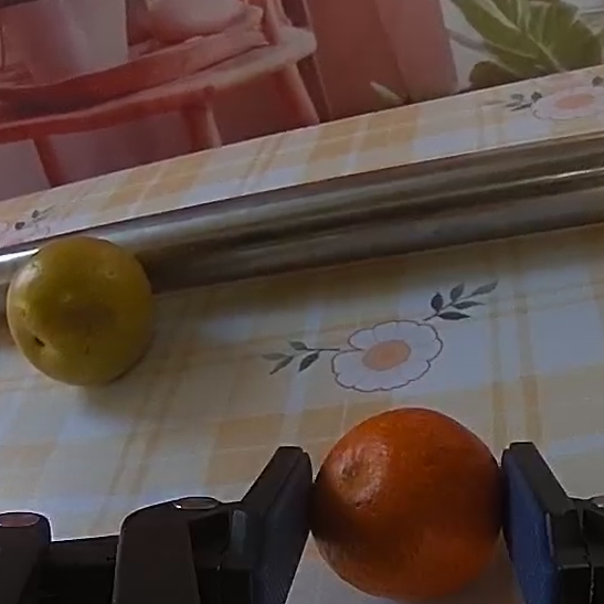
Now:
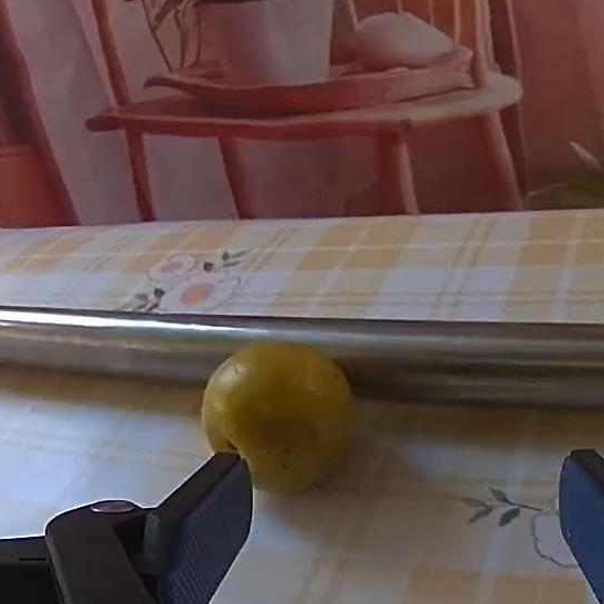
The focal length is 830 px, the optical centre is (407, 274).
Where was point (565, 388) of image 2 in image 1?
[349, 236]
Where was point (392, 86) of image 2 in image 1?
[191, 56]
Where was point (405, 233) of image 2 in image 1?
[200, 161]
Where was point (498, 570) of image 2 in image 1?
[303, 408]
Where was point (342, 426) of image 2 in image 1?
[138, 306]
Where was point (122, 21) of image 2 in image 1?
out of view
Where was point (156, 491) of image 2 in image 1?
out of view
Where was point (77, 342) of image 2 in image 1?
out of view
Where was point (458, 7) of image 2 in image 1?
out of view
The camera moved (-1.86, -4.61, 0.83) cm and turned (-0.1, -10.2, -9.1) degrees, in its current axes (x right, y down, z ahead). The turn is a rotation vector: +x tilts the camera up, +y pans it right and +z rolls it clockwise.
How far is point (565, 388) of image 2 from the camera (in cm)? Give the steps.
Match in image 1: (349, 236)
Lens distortion: small
Without the rotation = (349, 236) rotated by (0.1, 10.2, 9.1) degrees = (503, 237)
Shift in y = 237 - 388 = -151 px
Pixels from centre = 237 - 274 = -37 px
Depth = (focal length · move down - pixels from centre · move ahead) / shift = (830 · (-4.61) - (-37) · 0.83) / (-151) = (-3826.3 - (-30.71)) / (-151) = -3795.59 / (-151) = 25.1 cm
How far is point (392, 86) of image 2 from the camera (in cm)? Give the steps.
Match in image 1: (191, 56)
Lens distortion: too large to triangulate
Depth ≈ 69.7 cm
